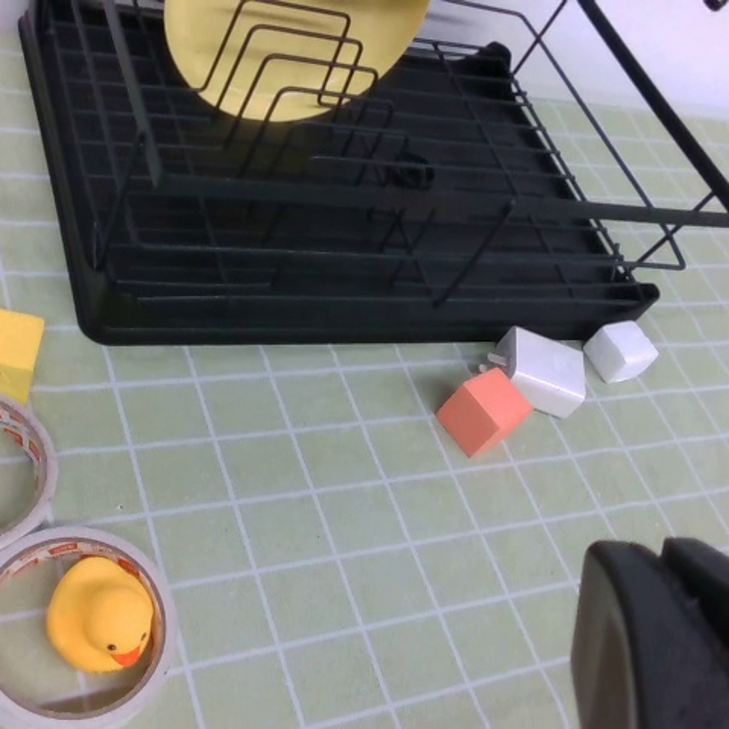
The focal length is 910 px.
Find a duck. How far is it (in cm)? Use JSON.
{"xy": [99, 608], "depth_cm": 39.9}
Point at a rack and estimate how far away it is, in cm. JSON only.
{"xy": [356, 234], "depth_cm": 64.5}
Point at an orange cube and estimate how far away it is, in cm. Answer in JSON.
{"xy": [485, 410], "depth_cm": 55.5}
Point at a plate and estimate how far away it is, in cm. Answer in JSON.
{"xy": [286, 61], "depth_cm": 64.0}
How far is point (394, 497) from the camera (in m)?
0.537
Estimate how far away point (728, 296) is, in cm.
80.2
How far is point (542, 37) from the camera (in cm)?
83.6
